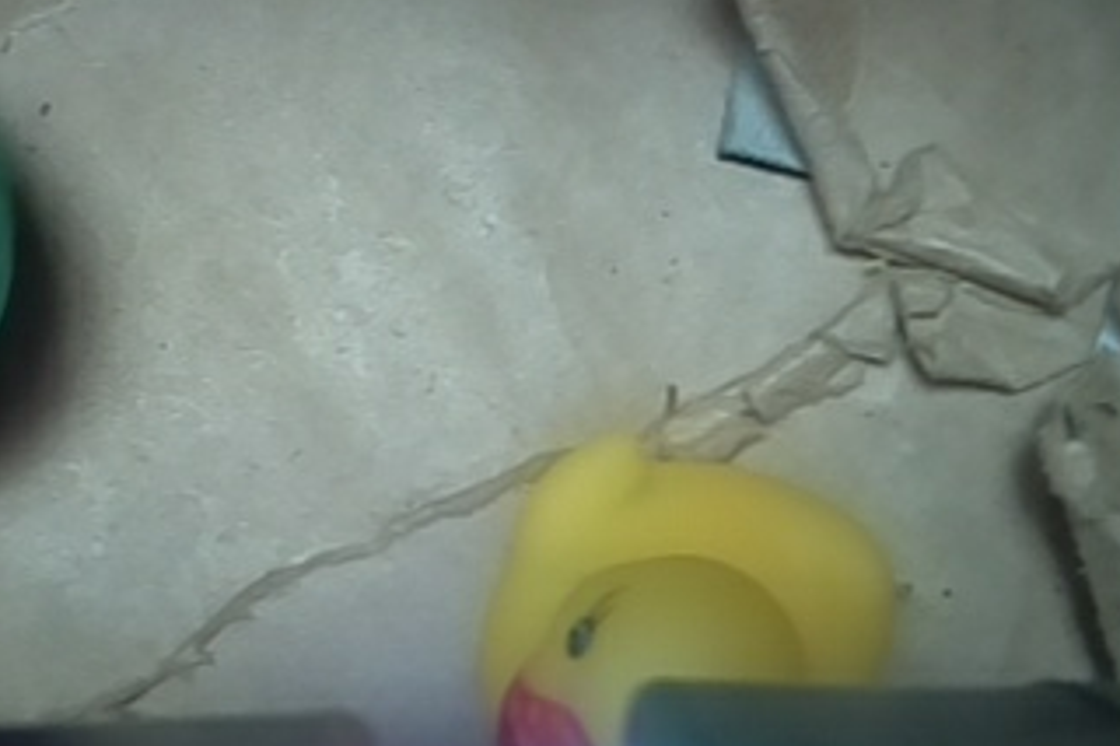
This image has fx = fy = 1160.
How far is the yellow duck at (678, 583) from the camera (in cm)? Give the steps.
Physical span ≈ 3.4 cm
Opposite edges: (481, 663), (845, 516)
Apparent span = √((845 - 481)² + (663 - 516)²) = 393 px
Depth = focal length × physical span / apparent span = 1160 × 3.4 / 393 = 10.0 cm
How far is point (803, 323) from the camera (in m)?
0.10
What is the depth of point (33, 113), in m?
0.11
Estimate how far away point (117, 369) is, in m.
0.11
